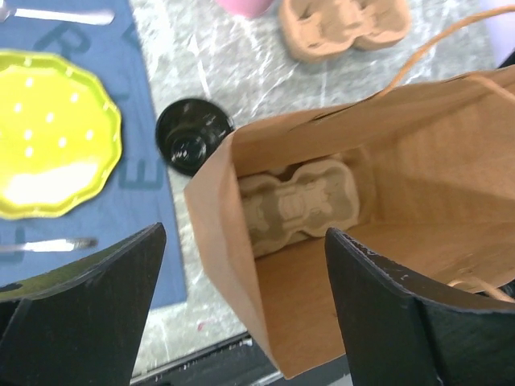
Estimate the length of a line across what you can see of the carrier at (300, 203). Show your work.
Real span: about 9.2 cm
Edges: (293, 173), (309, 237)
Apparent span = sqrt((309 - 293)^2 + (237 - 173)^2) = 66 px
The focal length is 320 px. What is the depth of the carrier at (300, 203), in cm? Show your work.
Depth = focal length * real span / apparent span = 320 * 9.2 / 66 = 44.6 cm
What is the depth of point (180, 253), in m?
0.425
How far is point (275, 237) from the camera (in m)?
0.433
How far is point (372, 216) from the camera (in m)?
0.475
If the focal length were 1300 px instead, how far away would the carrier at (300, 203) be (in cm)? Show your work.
Depth = focal length * real span / apparent span = 1300 * 9.2 / 66 = 181.2 cm
